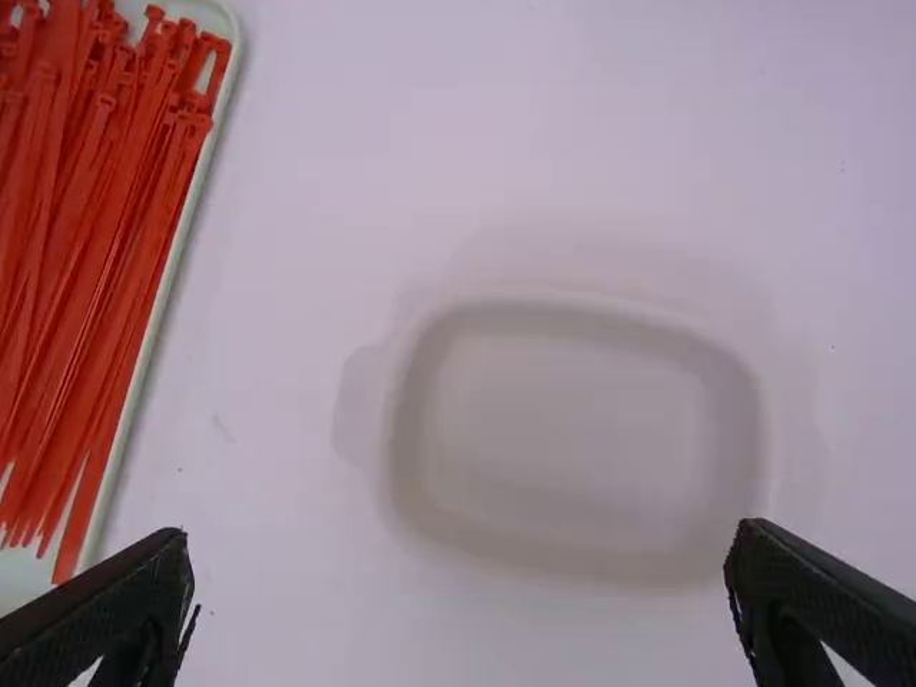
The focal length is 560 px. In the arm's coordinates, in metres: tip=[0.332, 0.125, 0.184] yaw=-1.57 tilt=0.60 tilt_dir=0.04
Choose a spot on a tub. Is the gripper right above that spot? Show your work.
Tub: at (573, 430)
Spot straight below the gripper: (474, 471)
Error right in the picture ~ 0.055 m
Error up in the picture ~ 0.022 m
Picture right, in the arm's axes = (cos(yaw), sin(yaw)) = (cos(-1.57), sin(-1.57)) = (0.001, -1.000)
Picture up, in the arm's axes = (-sin(yaw), cos(yaw)) = (1.000, 0.001)
Move = error right * picture right + error up * picture up = 0.055 * (0.001, -1.000) + 0.022 * (1.000, 0.001) = (0.022, -0.055) m
New position = tip + move = (0.332, 0.125) + (0.022, -0.055) = (0.354, 0.070) m
Length of the move = sqrt(0.022**2 + (-0.055)**2) = 0.059 m
Lined up (within 0.02 m)? 0.059 >= 0.02, so no
